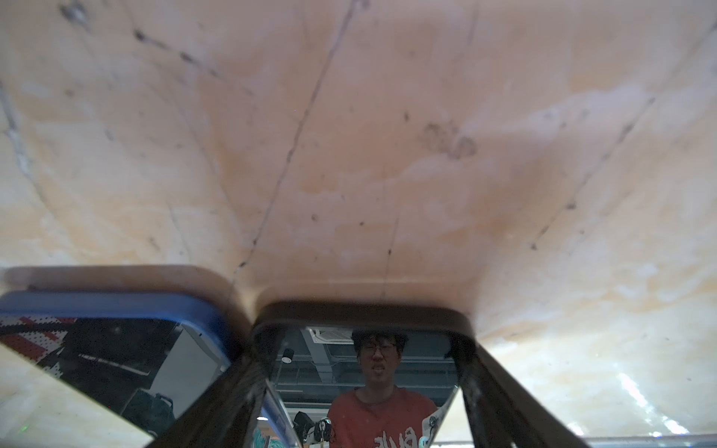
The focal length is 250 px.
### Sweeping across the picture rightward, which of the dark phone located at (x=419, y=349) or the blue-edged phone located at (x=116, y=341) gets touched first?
The blue-edged phone.

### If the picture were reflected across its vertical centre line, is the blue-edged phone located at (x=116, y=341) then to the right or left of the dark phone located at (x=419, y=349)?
Right.

